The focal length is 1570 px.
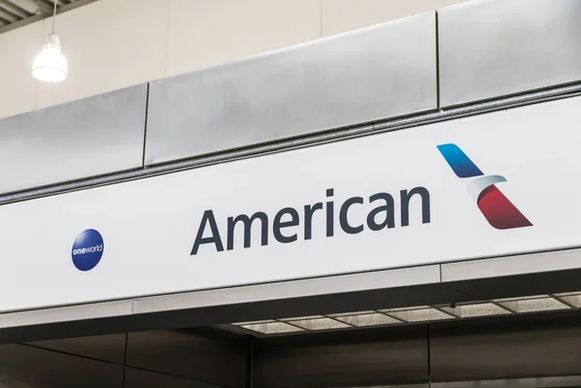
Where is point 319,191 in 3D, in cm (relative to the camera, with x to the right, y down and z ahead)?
(11, -1, 581)

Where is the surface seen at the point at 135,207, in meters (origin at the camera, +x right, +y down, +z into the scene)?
(-0.66, 0.06, 6.71)

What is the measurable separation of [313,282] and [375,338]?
596 cm

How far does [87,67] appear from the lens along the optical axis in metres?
11.7

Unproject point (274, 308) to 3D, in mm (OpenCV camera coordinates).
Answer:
(-61, 439, 6027)

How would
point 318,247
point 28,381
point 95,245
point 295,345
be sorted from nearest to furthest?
point 318,247 → point 95,245 → point 28,381 → point 295,345

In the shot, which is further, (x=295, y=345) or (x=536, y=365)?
(x=295, y=345)

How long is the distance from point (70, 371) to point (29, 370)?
47 cm

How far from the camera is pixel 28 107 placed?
1212cm

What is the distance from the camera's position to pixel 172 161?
267 inches

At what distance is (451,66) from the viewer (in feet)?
18.8

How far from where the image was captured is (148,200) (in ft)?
21.9

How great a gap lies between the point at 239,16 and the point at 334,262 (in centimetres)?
514

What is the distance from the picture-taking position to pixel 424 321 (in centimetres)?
1082

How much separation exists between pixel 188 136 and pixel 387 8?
3.04m

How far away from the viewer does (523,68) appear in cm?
546

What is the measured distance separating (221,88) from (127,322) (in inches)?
42.3

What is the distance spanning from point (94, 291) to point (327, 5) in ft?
12.4

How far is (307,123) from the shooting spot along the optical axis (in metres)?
6.20

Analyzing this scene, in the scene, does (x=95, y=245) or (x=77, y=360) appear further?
(x=77, y=360)

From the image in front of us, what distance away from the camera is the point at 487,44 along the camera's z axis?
5.65 meters

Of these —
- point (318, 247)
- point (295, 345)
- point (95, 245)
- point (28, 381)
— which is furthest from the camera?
point (295, 345)

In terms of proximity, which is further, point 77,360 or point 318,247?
point 77,360
